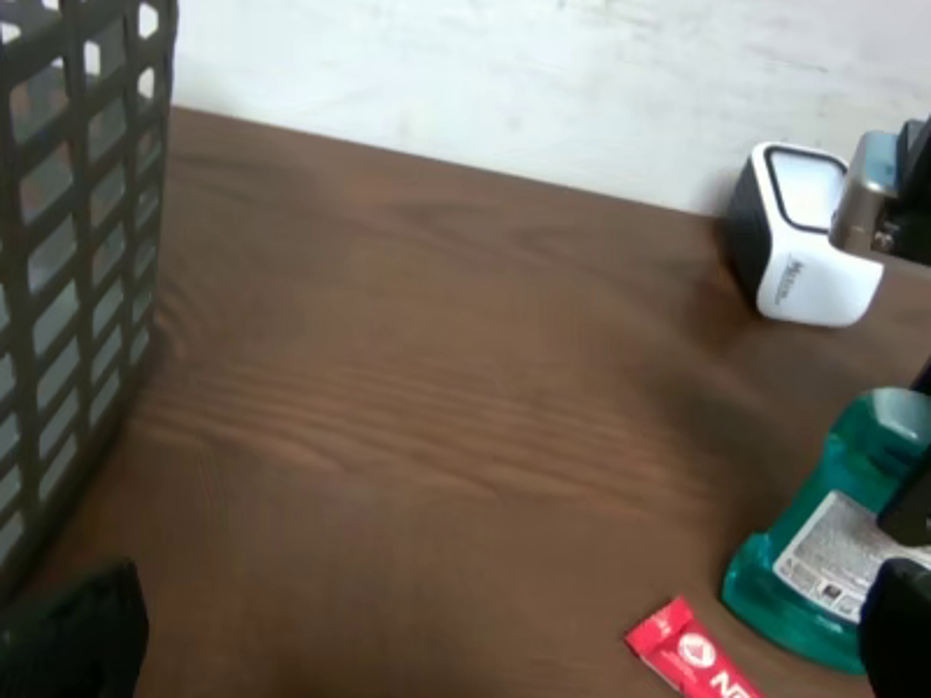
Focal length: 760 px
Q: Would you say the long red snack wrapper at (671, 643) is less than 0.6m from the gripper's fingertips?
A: yes
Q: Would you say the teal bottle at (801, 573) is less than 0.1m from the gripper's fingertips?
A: no
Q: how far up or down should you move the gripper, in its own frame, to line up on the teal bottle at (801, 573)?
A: 0.147m down
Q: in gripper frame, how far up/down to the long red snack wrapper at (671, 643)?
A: 0.179m down
